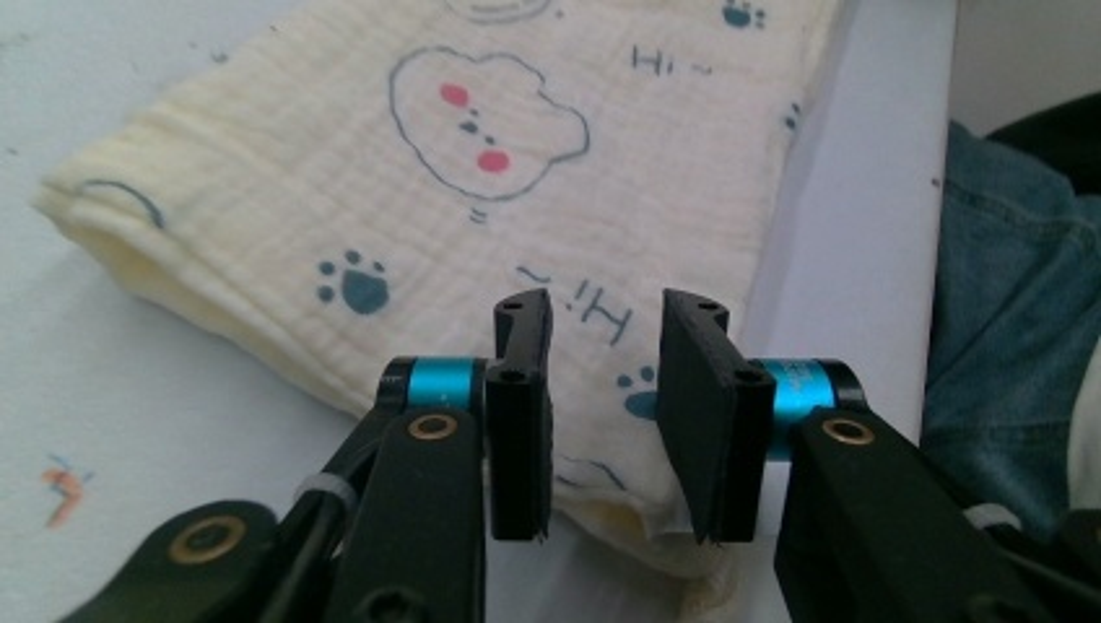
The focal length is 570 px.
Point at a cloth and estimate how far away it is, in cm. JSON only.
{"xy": [429, 195], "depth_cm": 13.7}
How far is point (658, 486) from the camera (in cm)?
9.3
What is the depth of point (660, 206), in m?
0.153
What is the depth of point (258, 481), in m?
0.106
